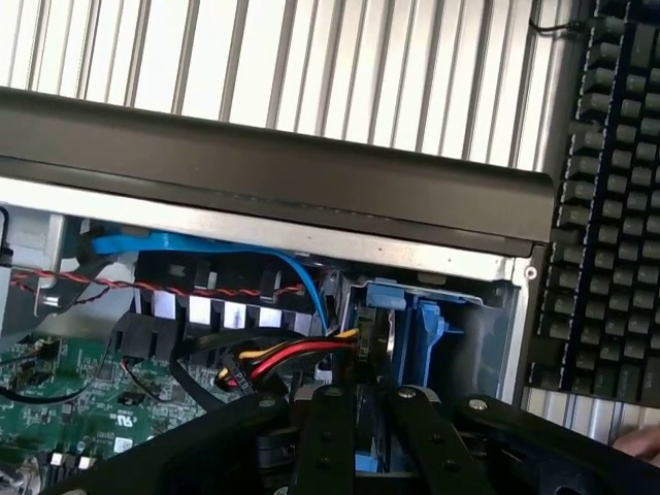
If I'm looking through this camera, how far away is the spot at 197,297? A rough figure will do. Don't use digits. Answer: two hundred thirty millimetres
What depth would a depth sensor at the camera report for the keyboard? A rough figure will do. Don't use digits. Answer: three hundred millimetres
